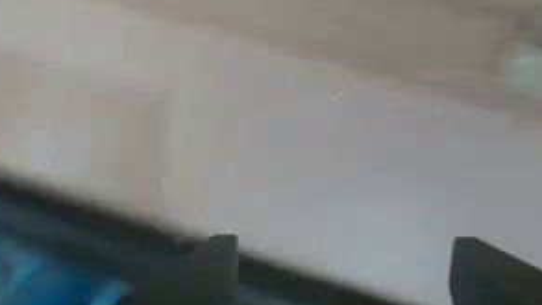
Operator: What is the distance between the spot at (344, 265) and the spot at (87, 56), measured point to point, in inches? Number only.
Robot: 3.4
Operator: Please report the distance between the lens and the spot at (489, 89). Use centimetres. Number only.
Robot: 12.4
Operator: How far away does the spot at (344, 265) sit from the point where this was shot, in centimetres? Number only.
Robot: 16.1
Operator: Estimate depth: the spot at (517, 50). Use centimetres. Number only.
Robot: 11.9
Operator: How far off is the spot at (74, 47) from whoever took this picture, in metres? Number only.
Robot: 0.157
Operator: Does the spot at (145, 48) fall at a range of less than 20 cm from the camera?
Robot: Yes.
